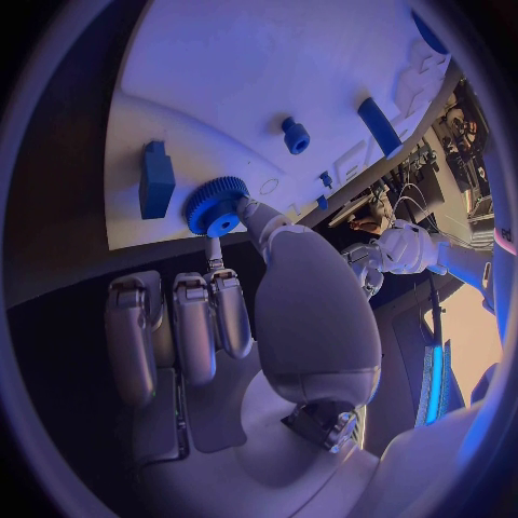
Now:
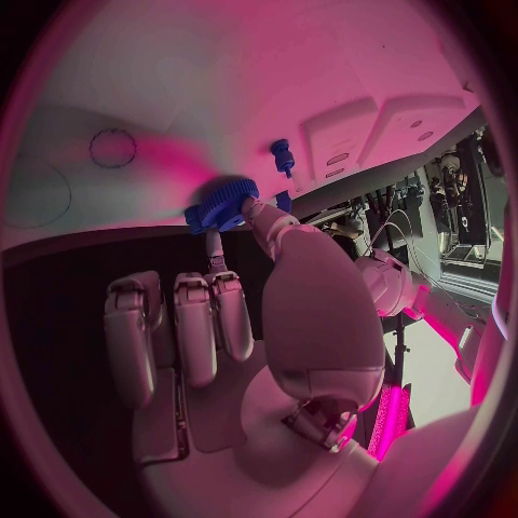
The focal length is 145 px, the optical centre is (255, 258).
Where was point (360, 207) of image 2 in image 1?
[381, 190]
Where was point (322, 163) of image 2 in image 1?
[343, 174]
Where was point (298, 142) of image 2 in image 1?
[331, 170]
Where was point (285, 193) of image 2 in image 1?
[323, 197]
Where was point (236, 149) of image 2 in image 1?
[307, 180]
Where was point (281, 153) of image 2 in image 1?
[325, 178]
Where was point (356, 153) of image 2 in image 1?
[362, 162]
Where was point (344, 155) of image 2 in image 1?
[355, 166]
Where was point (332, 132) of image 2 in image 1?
[347, 161]
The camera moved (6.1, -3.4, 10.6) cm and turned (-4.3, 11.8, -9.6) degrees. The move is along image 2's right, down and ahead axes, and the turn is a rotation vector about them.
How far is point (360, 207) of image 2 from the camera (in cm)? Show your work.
Same point in image 1: (381, 190)
Lens distortion: too large to triangulate
Depth by eye: about 106.4 cm
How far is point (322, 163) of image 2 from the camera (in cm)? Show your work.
Same point in image 1: (343, 174)
Lens distortion: too large to triangulate
Depth by eye: about 12.2 cm
